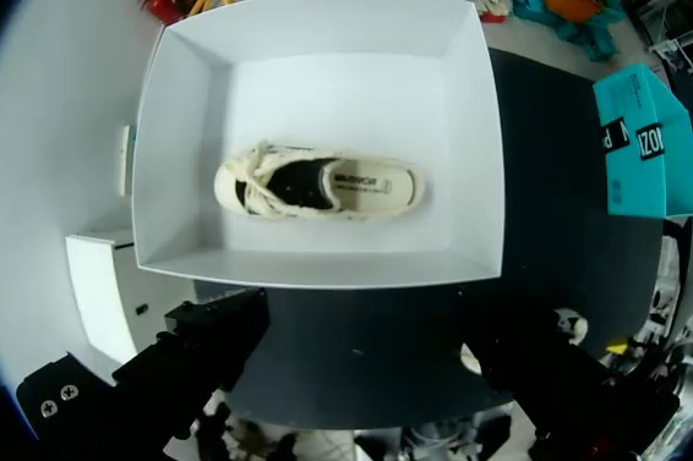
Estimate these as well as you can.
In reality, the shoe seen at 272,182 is 7.3 cm wide.
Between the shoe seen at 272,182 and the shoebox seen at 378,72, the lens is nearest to the shoe.
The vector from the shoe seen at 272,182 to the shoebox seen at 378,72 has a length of 21.9 cm.
